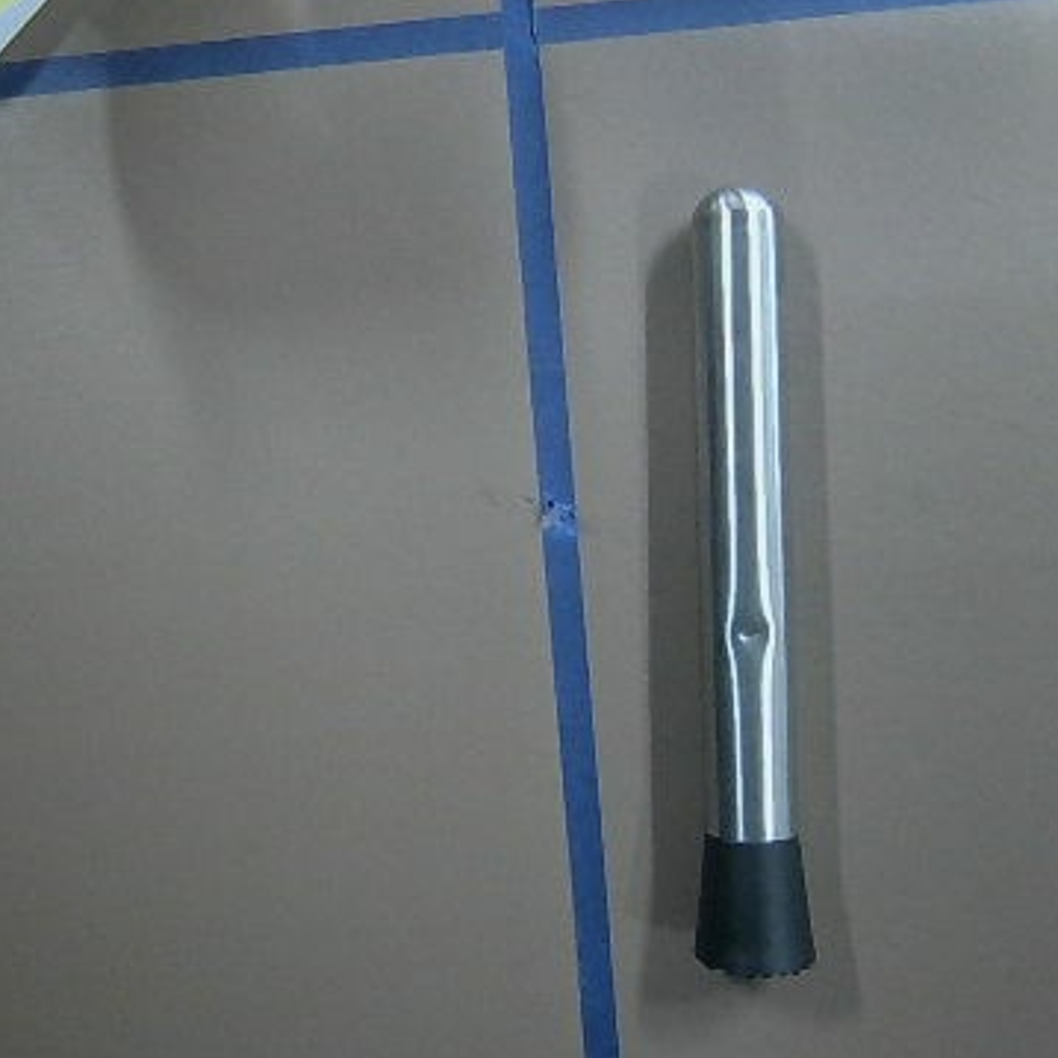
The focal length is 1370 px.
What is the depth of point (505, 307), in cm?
37.9
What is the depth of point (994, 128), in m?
0.370
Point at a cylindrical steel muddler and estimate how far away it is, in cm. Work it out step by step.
Pixel: (750, 923)
Edges: (751, 192), (754, 976)
Size in pixels = sqrt((754 - 751)**2 + (976 - 192)**2) = 784 px
True size ~ 20.5 cm
Distance = focal length * true size / size in pixels = 1370 * 20.5 / 784 = 35.8 cm
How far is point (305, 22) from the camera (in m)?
0.378
